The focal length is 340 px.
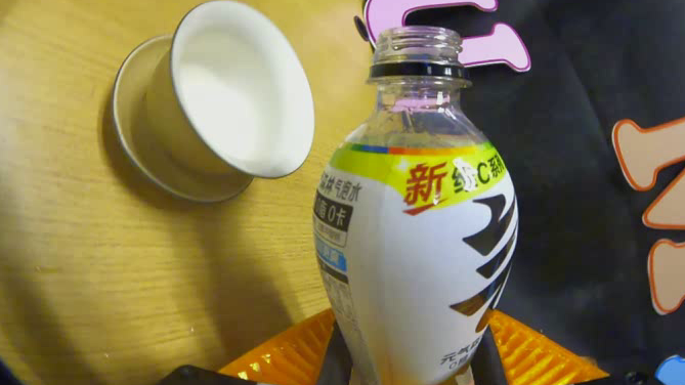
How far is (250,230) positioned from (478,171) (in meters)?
0.174

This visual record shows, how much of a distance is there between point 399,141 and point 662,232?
75.3 cm

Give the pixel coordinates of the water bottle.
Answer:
(418, 241)

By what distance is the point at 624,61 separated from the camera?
429mm

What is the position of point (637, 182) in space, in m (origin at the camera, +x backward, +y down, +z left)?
(-0.466, -0.009, -0.583)

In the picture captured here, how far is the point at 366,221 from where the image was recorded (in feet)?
0.250

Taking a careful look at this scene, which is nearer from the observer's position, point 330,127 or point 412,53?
point 412,53

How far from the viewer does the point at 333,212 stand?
0.083 meters

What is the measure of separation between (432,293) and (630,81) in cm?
70.7

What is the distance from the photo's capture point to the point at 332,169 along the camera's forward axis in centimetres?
8.8

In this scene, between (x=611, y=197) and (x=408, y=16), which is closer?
(x=611, y=197)

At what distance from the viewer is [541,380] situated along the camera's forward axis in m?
0.070

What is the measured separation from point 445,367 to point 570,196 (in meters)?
0.617

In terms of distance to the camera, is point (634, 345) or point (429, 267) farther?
point (634, 345)

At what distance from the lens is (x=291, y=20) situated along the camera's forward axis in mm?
350

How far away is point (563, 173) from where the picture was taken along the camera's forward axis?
1.768 feet

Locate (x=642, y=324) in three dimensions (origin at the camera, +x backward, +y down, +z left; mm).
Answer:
(-499, 406, -701)

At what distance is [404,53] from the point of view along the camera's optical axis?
8.4 cm
